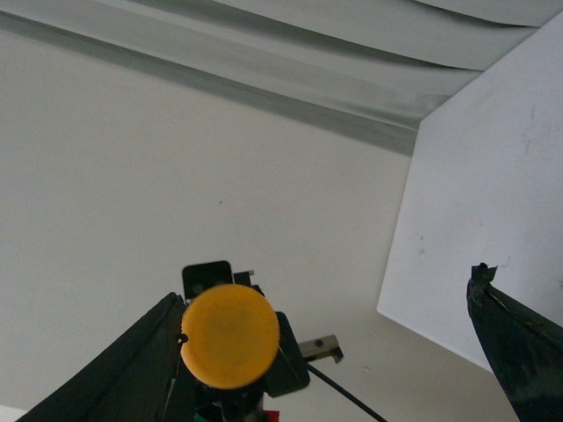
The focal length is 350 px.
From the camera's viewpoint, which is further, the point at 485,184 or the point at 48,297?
the point at 48,297

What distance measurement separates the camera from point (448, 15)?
485 mm

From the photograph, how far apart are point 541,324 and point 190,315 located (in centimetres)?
10.3

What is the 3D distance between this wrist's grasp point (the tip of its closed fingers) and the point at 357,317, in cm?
80.0

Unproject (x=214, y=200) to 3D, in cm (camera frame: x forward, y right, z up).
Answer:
(82.8, -16.0, 3.4)

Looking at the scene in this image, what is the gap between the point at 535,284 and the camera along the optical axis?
400mm

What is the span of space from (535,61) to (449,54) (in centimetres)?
12.6

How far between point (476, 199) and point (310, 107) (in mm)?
459

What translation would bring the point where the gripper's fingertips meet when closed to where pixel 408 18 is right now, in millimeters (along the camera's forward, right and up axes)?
(402, 175, 307)

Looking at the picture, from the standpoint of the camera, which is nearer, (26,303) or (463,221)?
(463,221)

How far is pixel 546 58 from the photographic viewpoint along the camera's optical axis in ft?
1.548

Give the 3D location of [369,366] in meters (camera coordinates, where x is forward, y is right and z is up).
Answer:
(0.834, 0.211, -0.361)

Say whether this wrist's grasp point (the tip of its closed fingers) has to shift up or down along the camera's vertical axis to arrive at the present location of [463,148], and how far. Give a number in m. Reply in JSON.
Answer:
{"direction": "up", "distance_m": 0.147}

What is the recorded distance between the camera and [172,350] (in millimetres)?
93

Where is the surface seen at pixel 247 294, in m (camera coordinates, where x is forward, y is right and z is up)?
(0.134, -0.013, -0.030)

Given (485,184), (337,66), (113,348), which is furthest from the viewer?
(337,66)

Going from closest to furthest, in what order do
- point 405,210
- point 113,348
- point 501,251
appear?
point 113,348
point 501,251
point 405,210

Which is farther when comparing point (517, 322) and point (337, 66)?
point (337, 66)

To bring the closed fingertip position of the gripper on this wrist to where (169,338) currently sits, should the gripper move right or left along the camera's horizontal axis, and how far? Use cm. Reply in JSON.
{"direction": "left", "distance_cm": 3.7}

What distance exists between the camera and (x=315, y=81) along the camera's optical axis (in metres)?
0.758

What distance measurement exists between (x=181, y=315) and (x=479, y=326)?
0.083m

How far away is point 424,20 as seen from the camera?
50.2cm

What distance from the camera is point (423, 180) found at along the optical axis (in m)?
0.787

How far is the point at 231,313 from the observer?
0.422 ft

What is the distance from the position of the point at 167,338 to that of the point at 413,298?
2.244 feet

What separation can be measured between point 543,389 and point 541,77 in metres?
0.544

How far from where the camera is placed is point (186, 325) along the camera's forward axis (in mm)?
124
